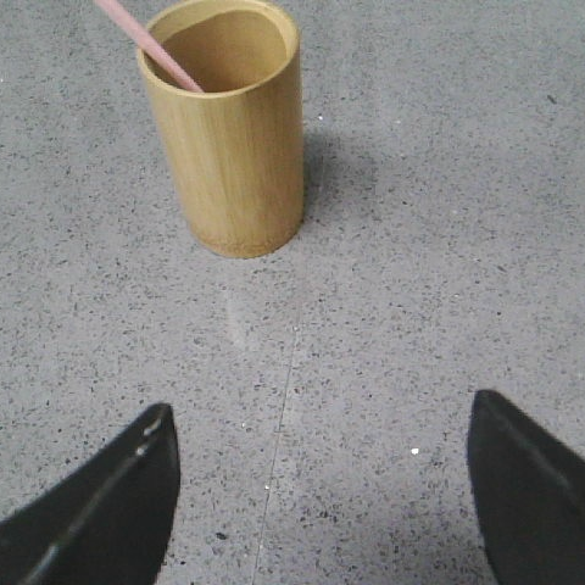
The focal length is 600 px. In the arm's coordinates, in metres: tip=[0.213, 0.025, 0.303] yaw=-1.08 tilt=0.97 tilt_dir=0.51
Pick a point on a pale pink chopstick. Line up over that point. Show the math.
Pale pink chopstick: pixel (167, 60)
Where the gripper would land: below the image
Error right in the image ≈ -0.080 m
Error up in the image ≈ 0.219 m
Image right, in the arm's axes = (cos(yaw), sin(yaw)) = (cos(-1.08), sin(-1.08)) = (0.471, -0.882)
Image up, in the arm's axes = (-sin(yaw), cos(yaw)) = (0.882, 0.471)
Move = error right × image right + error up × image up = -0.080 × (0.471, -0.882) + 0.219 × (0.882, 0.471) = (0.155, 0.174) m
Goal = tip + move = (0.213, 0.025) + (0.155, 0.174) = (0.368, 0.199) m
Distance to move = √(0.155² + 0.174²) = 0.233 m
Lined up before the move (within 0.02 m)? 0.233 ≥ 0.02, so no
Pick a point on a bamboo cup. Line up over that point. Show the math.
Bamboo cup: pixel (232, 137)
Where the gripper would land: below the image
Error right in the image ≈ -0.049 m
Error up in the image ≈ 0.187 m
Image right, in the arm's axes = (cos(yaw), sin(yaw)) = (cos(-1.08), sin(-1.08)) = (0.471, -0.882)
Image up, in the arm's axes = (-sin(yaw), cos(yaw)) = (0.882, 0.471)
Move = error right × image right + error up × image up = -0.049 × (0.471, -0.882) + 0.187 × (0.882, 0.471) = (0.142, 0.131) m
Goal = tip + move = (0.213, 0.025) + (0.142, 0.131) = (0.355, 0.156) m
Distance to move = √(0.142² + 0.131²) = 0.193 m
Lined up before the move (within 0.02 m)? 0.193 ≥ 0.02, so no
